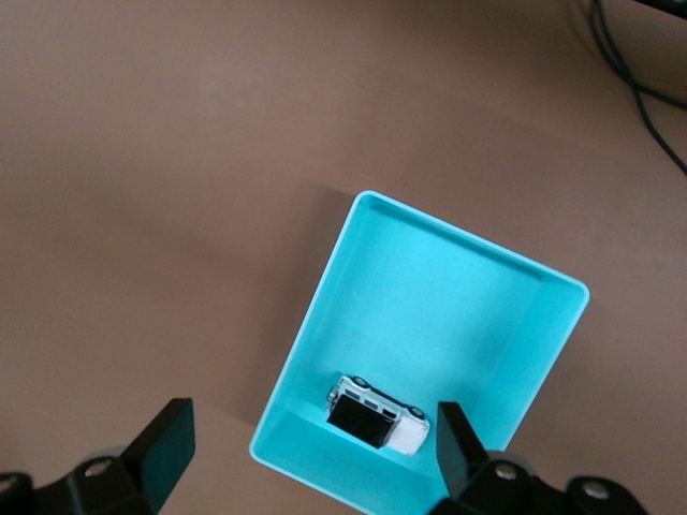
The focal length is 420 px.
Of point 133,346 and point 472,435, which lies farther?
point 133,346

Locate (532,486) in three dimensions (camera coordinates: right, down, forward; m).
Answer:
(0.046, 0.056, 0.100)

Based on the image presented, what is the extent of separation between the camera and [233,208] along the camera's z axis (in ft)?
1.575

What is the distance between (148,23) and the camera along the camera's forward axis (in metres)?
0.464

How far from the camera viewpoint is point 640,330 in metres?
0.443

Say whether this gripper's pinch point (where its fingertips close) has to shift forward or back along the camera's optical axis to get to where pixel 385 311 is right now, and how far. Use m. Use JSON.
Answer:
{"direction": "forward", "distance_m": 0.310}

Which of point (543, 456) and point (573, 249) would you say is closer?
point (573, 249)

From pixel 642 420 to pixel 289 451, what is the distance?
0.391 meters

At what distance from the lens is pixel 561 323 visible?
1.238ft

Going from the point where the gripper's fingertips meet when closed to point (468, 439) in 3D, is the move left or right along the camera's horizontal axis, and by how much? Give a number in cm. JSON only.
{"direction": "right", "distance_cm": 4.6}

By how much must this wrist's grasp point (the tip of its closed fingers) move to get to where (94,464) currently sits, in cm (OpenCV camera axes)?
(-5.4, -0.7, -5.7)

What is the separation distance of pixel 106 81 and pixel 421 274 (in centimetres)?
42.6

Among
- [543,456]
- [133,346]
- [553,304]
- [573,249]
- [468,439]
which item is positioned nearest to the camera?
[468,439]

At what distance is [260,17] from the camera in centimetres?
44.8

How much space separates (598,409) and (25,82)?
2.509 feet

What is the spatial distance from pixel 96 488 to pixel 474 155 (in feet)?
1.404

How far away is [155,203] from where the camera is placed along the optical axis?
1.610ft

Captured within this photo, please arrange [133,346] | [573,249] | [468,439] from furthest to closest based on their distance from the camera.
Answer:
1. [133,346]
2. [573,249]
3. [468,439]

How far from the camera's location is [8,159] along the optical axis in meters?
0.506

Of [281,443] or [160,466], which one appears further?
[281,443]

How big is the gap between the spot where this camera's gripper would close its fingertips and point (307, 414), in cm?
36.6

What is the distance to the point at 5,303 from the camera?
53.4 cm

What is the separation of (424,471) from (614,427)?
218 millimetres

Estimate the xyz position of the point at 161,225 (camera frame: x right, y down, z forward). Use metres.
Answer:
(-0.220, -0.040, 0.494)

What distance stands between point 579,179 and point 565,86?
0.315 feet

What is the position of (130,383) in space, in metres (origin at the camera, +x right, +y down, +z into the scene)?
(-0.276, 0.159, 0.527)

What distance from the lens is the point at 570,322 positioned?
0.364 metres
